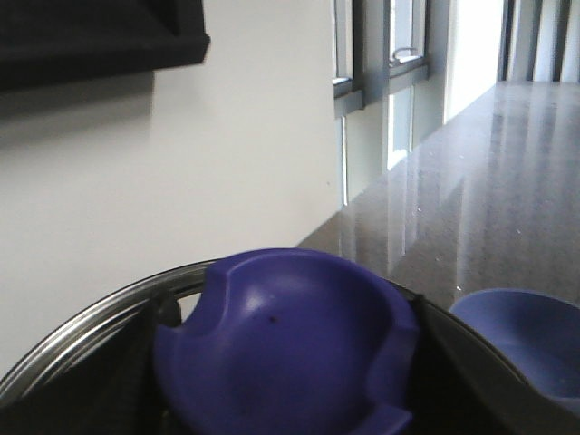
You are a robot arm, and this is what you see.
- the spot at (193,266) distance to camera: 18.7 cm.
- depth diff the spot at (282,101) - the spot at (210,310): 51.9 cm.
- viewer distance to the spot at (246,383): 9.2 cm.
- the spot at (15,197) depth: 34.3 cm.
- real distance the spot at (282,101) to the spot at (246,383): 55.8 cm.
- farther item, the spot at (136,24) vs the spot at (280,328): The spot at (136,24).
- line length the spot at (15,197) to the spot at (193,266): 23.1 cm.
